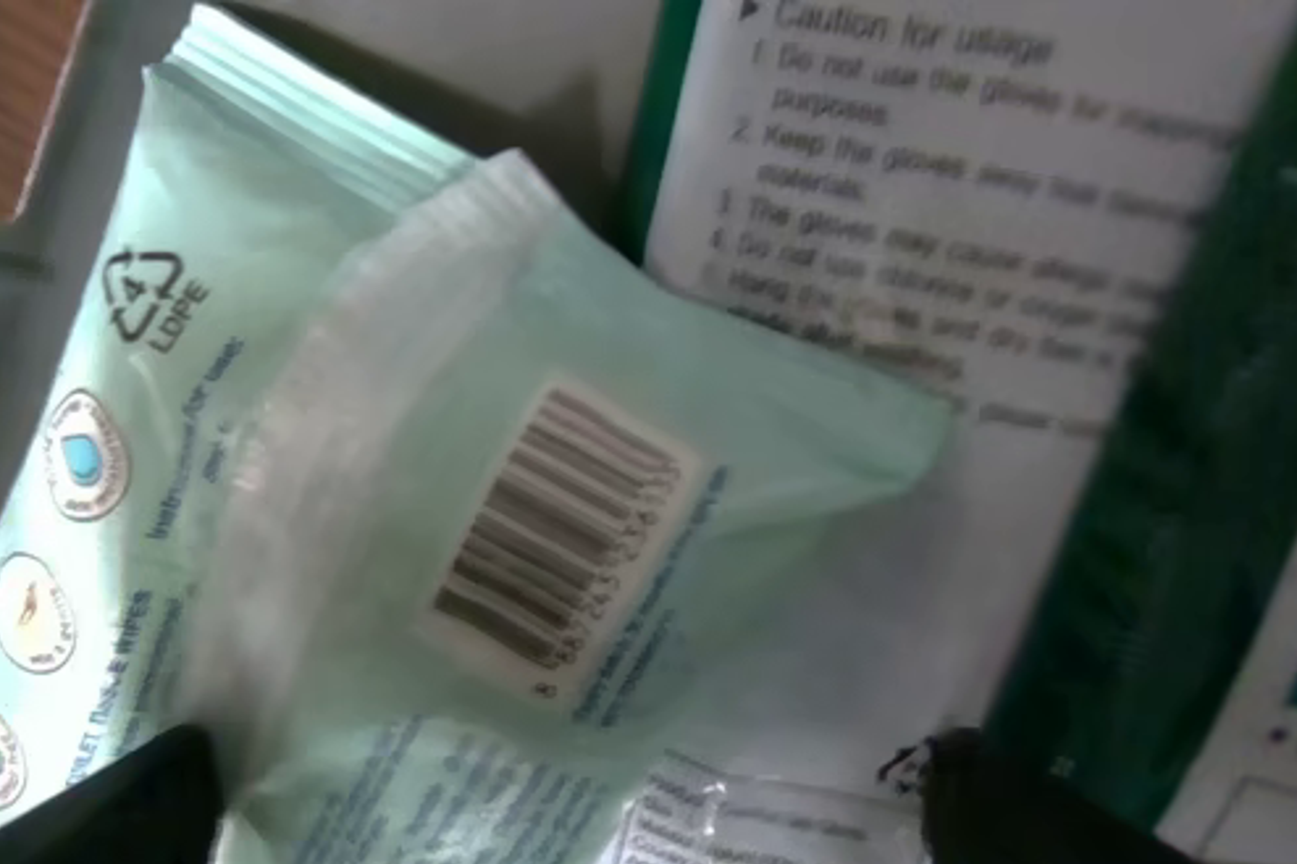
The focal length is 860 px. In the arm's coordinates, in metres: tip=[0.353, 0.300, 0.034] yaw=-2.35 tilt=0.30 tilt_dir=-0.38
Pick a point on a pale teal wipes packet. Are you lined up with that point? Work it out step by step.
Pale teal wipes packet: at (555, 463)
Where the gripper would land: (556, 775)
Offset right in the image ~ 0.000 m
Offset up in the image ~ 0.036 m
Image right, in the arm's axes = (cos(yaw), sin(yaw)) = (cos(-2.35), sin(-2.35)) = (-0.703, -0.711)
Image up, in the arm's axes = (-sin(yaw), cos(yaw)) = (0.711, -0.703)
Move = offset right * image right + offset up * image up = 0.000 * (-0.703, -0.711) + 0.036 * (0.711, -0.703) = (0.026, -0.025) m
Goal = tip + move = (0.353, 0.300) + (0.026, -0.025) = (0.379, 0.275) m
Distance to move = sqrt(0.026**2 + (-0.025)**2) = 0.036 m
Lined up (within 0.02 m)? 0.036 >= 0.02, so no
